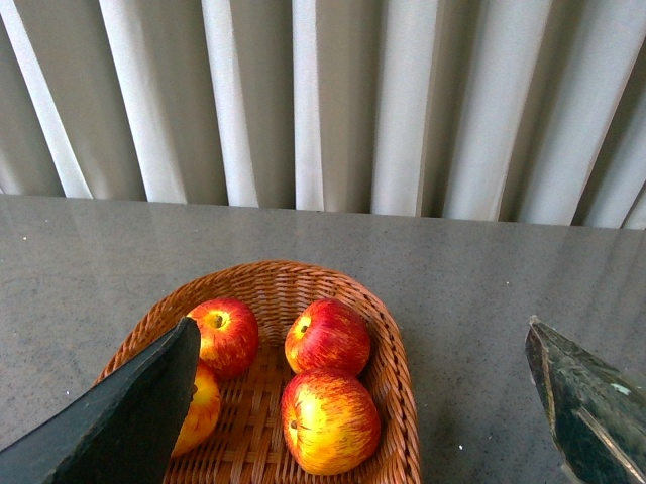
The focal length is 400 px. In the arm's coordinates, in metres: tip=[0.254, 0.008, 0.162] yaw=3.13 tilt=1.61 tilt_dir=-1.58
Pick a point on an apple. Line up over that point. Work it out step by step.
Apple: pixel (328, 410)
Spot straight below the gripper: below the picture
Error right in the picture ≈ 0.001 m
Error up in the picture ≈ 0.104 m
Picture right, in the arm's axes = (cos(yaw), sin(yaw)) = (cos(3.13), sin(3.13)) = (-1.000, 0.012)
Picture up, in the arm's axes = (-sin(yaw), cos(yaw)) = (-0.012, -1.000)
Move = error right × picture right + error up × picture up = 0.001 × (-1.000, 0.012) + 0.104 × (-0.012, -1.000) = (-0.002, -0.104) m
Target = tip + move = (0.254, 0.008) + (-0.002, -0.104) = (0.252, -0.096) m
Length of the move = √((-0.002)² + (-0.104)²) = 0.104 m
Lined up already (within 0.02 m)? 0.104 ≥ 0.02, so no
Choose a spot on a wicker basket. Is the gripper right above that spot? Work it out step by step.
Wicker basket: pixel (245, 451)
Spot straight below the gripper: below the picture
Error right in the picture ≈ -0.061 m
Error up in the picture ≈ 0.122 m
Picture right, in the arm's axes = (cos(yaw), sin(yaw)) = (cos(3.13), sin(3.13)) = (-1.000, 0.012)
Picture up, in the arm's axes = (-sin(yaw), cos(yaw)) = (-0.012, -1.000)
Move = error right × picture right + error up × picture up = -0.061 × (-1.000, 0.012) + 0.122 × (-0.012, -1.000) = (0.060, -0.123) m
Target = tip + move = (0.254, 0.008) + (0.060, -0.123) = (0.314, -0.115) m
Length of the move = √(0.060² + (-0.123)²) = 0.137 m
Lined up (within 0.02 m)? 0.137 ≥ 0.02, so no
